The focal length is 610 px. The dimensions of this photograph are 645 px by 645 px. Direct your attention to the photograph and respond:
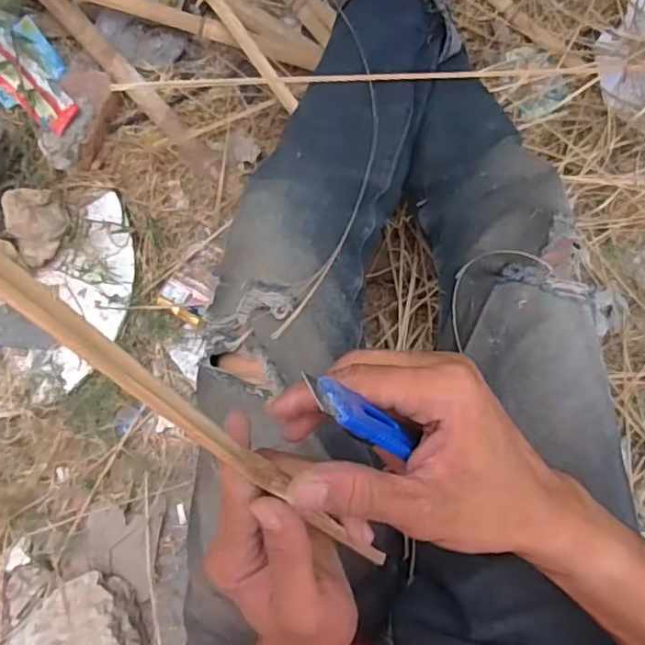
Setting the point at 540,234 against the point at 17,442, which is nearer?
the point at 540,234

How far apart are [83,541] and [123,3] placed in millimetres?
694

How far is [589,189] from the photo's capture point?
72.8 cm

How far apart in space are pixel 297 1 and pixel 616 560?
0.732m

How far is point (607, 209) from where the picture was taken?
0.712m

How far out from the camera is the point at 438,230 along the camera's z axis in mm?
582

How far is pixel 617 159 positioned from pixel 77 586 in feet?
2.760

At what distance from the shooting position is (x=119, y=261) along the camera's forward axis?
0.806 m

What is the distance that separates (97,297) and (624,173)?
68.2cm

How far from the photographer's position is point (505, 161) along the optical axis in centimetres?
56.9

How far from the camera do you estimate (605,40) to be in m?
0.749

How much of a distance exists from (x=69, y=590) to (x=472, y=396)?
26.35 inches

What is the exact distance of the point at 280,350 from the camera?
0.483 meters

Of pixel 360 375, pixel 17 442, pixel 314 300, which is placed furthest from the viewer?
pixel 17 442

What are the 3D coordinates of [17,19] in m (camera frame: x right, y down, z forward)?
(-0.403, -0.401, 0.824)

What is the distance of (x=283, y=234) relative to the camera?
48.4cm

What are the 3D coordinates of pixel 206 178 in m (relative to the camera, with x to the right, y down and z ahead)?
(-0.154, -0.192, 0.821)

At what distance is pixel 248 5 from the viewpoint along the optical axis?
31.15 inches

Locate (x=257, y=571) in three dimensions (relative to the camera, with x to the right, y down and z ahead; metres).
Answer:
(-0.032, 0.126, 0.303)

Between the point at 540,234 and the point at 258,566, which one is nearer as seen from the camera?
the point at 258,566

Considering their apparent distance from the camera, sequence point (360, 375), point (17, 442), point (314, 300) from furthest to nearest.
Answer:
point (17, 442) → point (314, 300) → point (360, 375)

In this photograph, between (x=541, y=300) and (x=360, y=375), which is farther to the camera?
(x=541, y=300)

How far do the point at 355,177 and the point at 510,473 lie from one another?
307 mm
